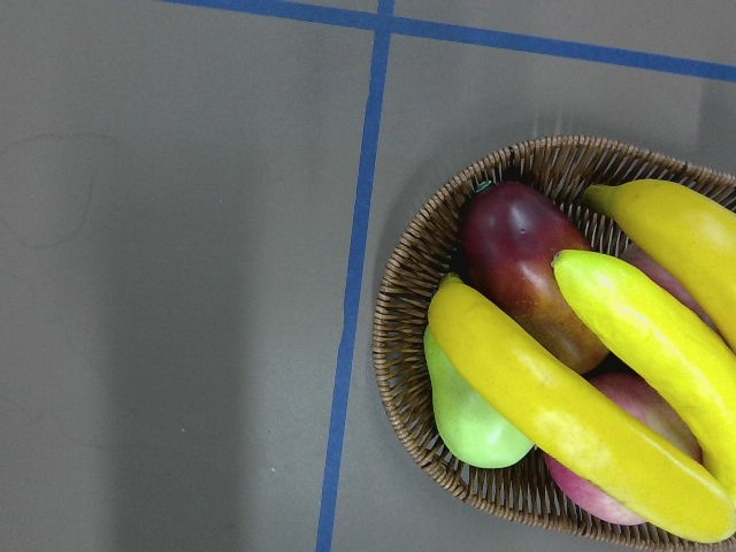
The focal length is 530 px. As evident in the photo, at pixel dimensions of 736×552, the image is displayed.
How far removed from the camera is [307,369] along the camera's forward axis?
1.134 feet

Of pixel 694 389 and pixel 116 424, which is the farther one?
pixel 116 424

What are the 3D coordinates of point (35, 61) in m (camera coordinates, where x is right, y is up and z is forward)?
(-0.200, 0.128, 0.318)

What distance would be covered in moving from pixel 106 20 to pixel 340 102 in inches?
5.84

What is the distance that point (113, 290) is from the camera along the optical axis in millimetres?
333

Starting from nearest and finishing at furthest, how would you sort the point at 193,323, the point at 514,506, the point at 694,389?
1. the point at 694,389
2. the point at 514,506
3. the point at 193,323

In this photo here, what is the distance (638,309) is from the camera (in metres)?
0.245

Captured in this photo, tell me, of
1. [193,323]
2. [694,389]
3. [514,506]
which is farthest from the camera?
[193,323]

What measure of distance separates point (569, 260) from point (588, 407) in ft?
0.230

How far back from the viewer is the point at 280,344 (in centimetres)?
34.3

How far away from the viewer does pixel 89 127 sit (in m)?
0.323

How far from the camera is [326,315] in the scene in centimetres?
34.3

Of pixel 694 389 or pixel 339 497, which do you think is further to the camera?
pixel 339 497

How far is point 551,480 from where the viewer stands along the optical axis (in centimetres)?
32.9

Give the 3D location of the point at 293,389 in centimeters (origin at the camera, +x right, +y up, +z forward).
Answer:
(-4.9, -7.5, 34.6)

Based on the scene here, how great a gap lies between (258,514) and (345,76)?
290 millimetres

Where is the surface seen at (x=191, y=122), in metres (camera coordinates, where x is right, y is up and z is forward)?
(-0.109, 0.094, 0.327)

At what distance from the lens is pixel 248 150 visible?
33.0 cm

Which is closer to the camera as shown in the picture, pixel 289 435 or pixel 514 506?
pixel 514 506

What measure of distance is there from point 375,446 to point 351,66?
0.807 feet

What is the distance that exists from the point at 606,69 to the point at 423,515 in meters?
0.318

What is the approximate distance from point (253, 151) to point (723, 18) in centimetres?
31.4

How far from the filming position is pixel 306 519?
13.99 inches
